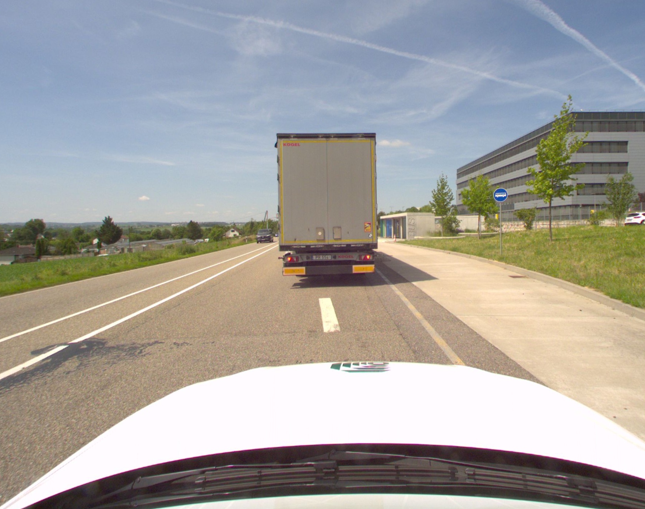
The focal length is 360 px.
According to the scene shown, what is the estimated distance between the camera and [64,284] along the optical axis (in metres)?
13.1

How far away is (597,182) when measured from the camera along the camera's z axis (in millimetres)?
65786

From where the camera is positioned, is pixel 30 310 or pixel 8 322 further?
pixel 30 310

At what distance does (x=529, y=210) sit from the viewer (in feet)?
110

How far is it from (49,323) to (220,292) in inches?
133

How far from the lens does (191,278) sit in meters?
12.3

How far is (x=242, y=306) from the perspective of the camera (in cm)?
740

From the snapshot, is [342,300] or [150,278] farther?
[150,278]

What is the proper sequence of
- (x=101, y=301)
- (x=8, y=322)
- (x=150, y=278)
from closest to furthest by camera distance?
(x=8, y=322), (x=101, y=301), (x=150, y=278)

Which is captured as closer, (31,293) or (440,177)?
(31,293)

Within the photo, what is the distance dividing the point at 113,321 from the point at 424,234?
36341 millimetres

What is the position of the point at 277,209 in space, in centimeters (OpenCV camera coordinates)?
(-109, -113, 898)

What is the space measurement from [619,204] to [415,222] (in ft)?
61.7

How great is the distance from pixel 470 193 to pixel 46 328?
79.3 ft

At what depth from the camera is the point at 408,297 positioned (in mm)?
7531

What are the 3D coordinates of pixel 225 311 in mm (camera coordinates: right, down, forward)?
(-1802, 1047, 7062)

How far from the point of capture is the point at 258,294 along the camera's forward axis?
29.2ft

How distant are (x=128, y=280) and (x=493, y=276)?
12109 mm

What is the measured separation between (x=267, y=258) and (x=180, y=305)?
11.9m

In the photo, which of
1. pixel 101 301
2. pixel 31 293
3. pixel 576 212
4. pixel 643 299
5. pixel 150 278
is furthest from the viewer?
pixel 576 212

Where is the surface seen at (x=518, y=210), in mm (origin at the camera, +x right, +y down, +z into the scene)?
(19575, -4263, 33561)

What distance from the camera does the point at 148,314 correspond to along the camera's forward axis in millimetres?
7085

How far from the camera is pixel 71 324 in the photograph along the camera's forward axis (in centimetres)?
672
